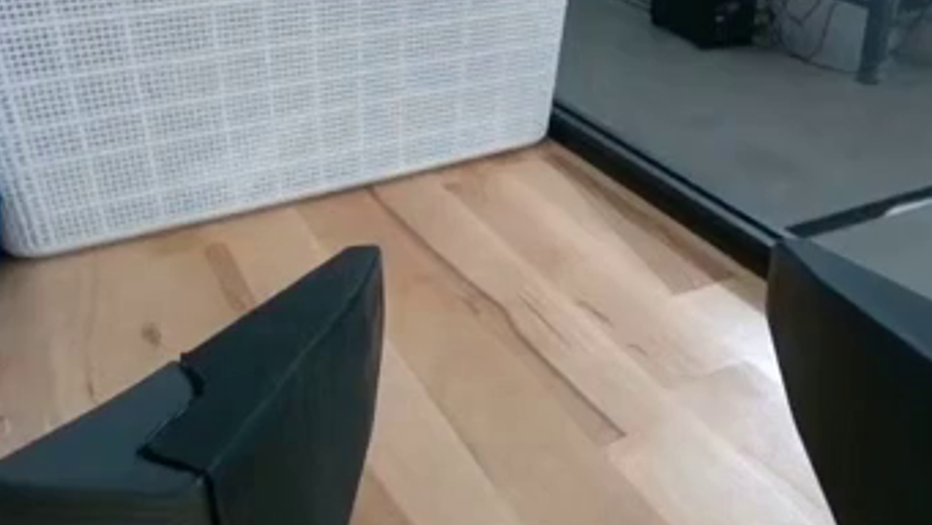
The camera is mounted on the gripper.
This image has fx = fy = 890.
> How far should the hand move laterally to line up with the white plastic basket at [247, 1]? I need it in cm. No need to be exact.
left 15
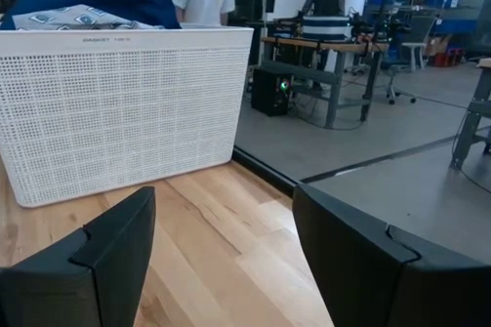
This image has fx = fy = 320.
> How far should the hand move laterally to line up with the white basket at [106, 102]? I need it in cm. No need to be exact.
left 13
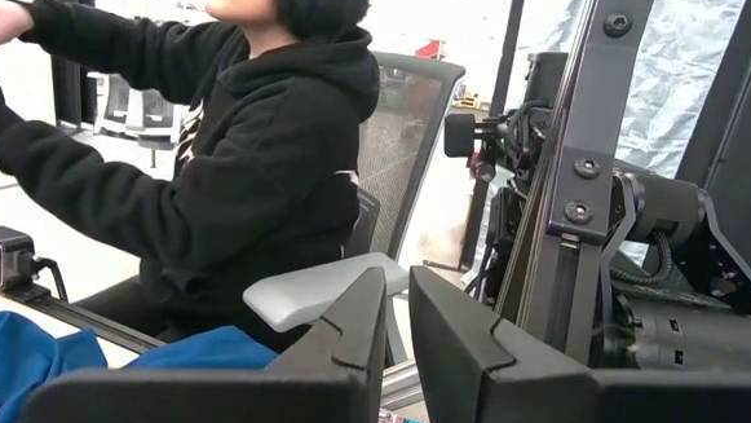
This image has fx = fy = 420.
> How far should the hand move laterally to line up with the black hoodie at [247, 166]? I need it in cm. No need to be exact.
left 12
